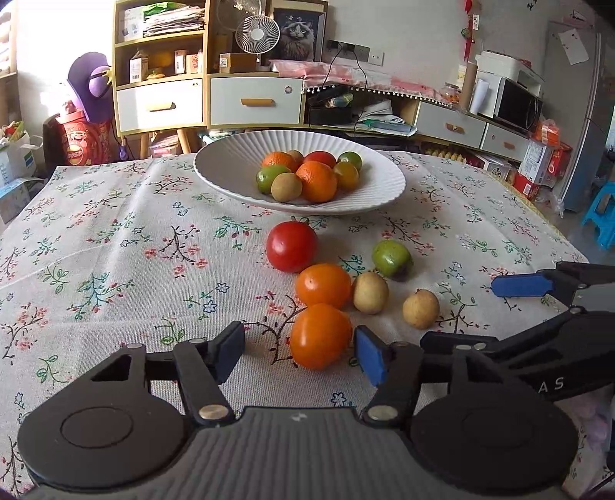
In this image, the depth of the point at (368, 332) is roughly 12.4 cm.
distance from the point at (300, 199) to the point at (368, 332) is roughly 16.5 cm
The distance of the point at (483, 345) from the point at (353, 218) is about 17.0 cm.
